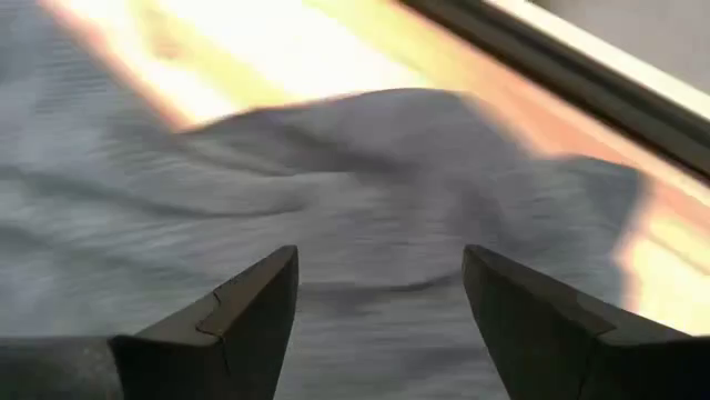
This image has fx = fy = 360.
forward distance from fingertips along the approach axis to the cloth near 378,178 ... 13 centimetres.
